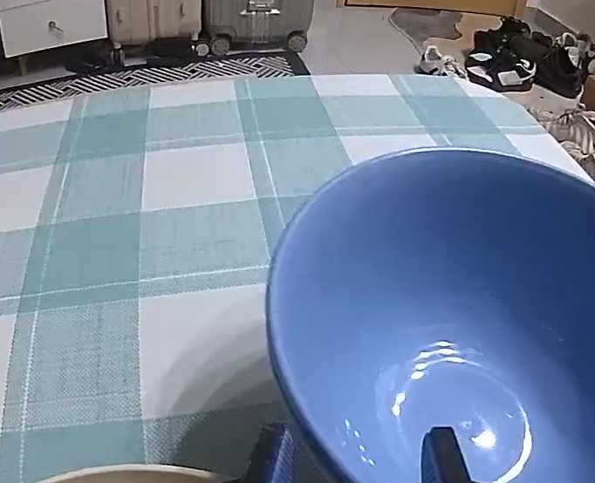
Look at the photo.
Looking through the camera, point [0, 36] is about 70in away.
Compared with point [119, 261], point [136, 57] is farther from the lens by 62in.
Point [112, 286] lies at roughly 13in from the camera.
The camera sees point [62, 284] at a depth of 13in.
Point [348, 17] has a depth from the camera of 99in.
The photo places point [552, 350] at a depth of 8in.
